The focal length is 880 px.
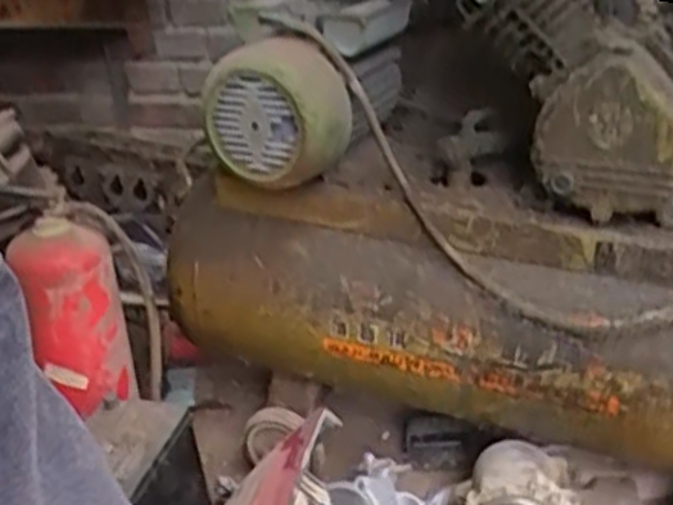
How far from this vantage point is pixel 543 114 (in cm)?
84.2

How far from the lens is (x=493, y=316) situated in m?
0.930

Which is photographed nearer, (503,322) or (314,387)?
(503,322)

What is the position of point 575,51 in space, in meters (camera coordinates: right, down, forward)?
(0.202, -0.170, 0.745)

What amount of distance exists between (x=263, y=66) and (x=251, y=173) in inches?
4.81

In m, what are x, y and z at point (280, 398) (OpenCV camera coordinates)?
(-0.074, 0.194, 1.167)

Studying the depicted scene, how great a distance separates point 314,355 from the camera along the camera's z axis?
3.438 feet

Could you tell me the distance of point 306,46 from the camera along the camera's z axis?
92.5cm

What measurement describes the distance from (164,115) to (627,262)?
2.840 feet

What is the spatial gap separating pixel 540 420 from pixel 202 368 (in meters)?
0.572

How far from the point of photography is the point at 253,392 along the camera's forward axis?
52.68 inches

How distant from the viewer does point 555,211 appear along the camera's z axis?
0.888 meters

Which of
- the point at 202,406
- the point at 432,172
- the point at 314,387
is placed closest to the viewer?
the point at 432,172

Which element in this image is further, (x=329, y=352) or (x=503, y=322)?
(x=329, y=352)

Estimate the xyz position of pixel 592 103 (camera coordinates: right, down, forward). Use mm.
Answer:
(223, -130, 768)

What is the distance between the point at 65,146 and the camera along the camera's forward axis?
5.137 feet

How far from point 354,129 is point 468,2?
20.0 centimetres

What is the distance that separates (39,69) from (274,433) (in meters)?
0.859

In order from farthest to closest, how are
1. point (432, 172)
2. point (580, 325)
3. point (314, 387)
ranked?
point (314, 387) > point (432, 172) > point (580, 325)

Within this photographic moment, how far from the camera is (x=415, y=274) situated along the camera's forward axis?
0.965 m

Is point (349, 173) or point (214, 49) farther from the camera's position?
point (214, 49)

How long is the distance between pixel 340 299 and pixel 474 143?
23.2 centimetres

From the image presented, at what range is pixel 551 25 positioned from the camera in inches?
31.05
